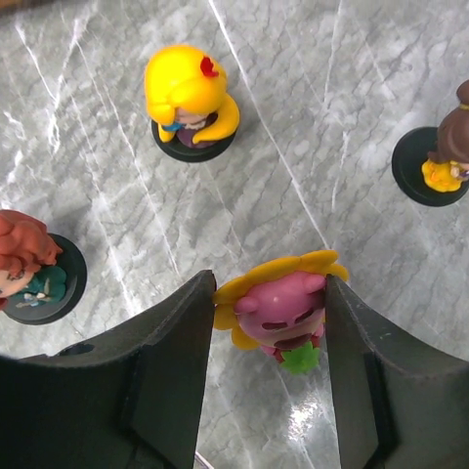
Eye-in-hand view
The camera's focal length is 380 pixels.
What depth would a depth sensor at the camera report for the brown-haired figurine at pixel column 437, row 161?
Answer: about 19.3 cm
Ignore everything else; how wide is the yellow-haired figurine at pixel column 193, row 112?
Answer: about 3.5 cm
